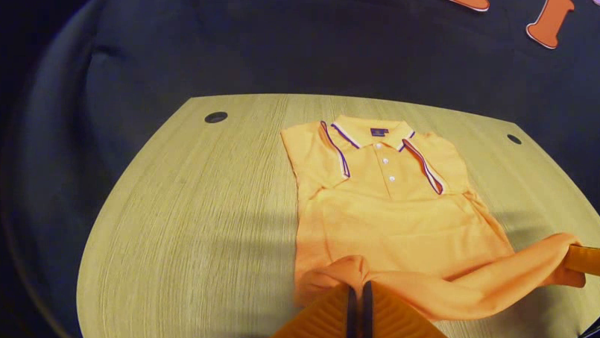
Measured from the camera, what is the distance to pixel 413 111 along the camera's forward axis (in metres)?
0.550

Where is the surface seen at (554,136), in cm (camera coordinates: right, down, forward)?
(95.6, -18.1, 51.4)

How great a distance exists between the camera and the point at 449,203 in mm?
290

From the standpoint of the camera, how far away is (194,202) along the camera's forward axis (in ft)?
1.031

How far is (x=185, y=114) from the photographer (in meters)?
0.552

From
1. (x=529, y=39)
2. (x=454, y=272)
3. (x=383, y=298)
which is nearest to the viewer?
(x=383, y=298)

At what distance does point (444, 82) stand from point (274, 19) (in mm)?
465

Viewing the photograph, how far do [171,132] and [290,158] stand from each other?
1.016ft

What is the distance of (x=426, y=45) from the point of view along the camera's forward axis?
44.2 cm

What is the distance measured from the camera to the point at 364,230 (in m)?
0.263

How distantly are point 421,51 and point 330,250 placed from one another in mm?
538

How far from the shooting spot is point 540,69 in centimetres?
37.9

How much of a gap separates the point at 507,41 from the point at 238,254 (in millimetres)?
785

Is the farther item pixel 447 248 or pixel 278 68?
pixel 278 68

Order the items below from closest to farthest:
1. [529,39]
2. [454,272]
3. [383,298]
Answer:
1. [383,298]
2. [454,272]
3. [529,39]

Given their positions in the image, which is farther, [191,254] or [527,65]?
[527,65]

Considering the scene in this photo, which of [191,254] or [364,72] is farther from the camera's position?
[364,72]

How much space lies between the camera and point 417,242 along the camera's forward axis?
243 mm

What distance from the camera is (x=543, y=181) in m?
0.318

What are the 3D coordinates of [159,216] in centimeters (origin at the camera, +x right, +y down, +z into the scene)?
(-20.6, 6.7, 29.2)

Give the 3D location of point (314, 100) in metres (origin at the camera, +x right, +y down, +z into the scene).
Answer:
(0.031, -0.199, 0.588)

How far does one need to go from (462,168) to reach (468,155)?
78mm

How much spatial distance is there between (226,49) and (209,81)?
113 millimetres
